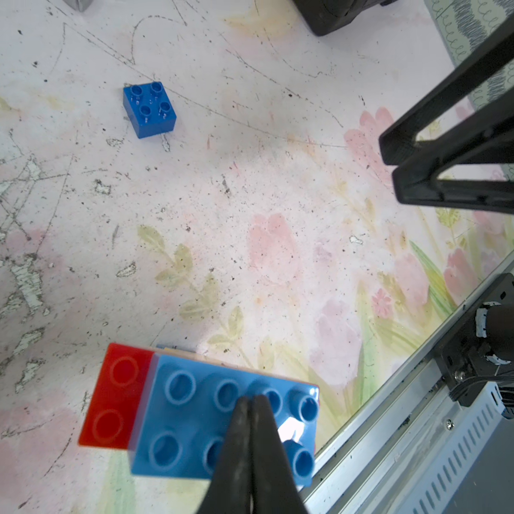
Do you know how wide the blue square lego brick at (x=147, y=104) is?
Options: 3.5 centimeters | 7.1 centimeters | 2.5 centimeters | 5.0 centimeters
3.5 centimeters
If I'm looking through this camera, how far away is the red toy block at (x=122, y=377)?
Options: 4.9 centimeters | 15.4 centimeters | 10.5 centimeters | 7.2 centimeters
10.5 centimeters
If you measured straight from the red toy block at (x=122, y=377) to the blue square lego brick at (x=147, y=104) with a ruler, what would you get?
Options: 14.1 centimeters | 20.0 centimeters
20.0 centimeters
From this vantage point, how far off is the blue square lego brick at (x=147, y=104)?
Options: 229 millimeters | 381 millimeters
229 millimeters
